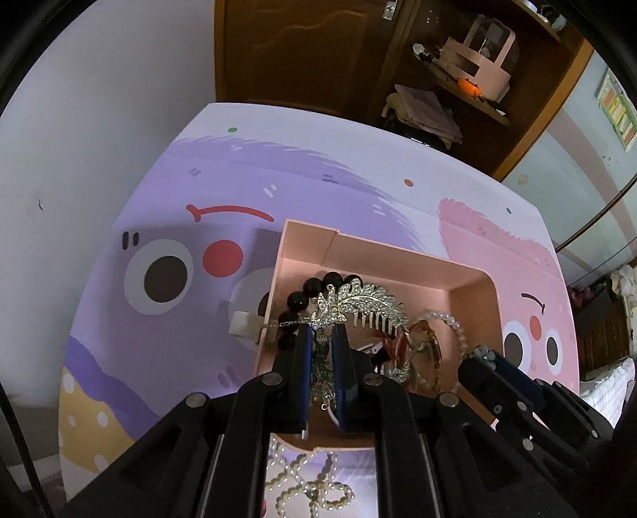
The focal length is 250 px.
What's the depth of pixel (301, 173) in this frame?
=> About 24.2 centimetres
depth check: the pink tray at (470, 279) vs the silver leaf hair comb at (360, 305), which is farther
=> The pink tray
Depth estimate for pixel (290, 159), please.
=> About 24.9 centimetres
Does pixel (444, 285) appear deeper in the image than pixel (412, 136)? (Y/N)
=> N
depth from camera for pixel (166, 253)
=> About 17.8 centimetres
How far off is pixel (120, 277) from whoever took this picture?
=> About 15.9 centimetres
